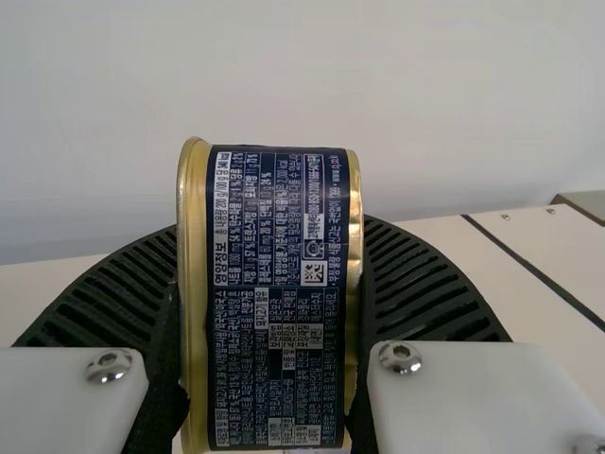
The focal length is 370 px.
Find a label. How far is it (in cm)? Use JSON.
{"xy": [276, 200], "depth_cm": 9.5}
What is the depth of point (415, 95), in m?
0.451
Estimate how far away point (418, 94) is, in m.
0.451
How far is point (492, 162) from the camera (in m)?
0.572
